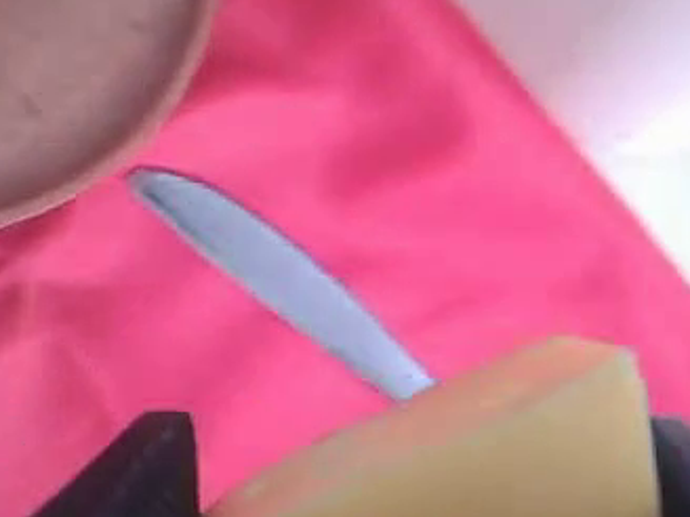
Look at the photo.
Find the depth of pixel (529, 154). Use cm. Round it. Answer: Around 29 centimeters.
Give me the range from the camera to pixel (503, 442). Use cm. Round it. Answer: Around 9 centimeters.
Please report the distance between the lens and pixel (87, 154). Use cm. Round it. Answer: Around 27 centimeters.
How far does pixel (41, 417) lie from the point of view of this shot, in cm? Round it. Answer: Around 27 centimeters.
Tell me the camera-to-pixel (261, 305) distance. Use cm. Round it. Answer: Around 28 centimeters.
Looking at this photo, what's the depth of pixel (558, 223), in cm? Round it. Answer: Around 28 centimeters.
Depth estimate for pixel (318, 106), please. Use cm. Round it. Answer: Around 29 centimeters.
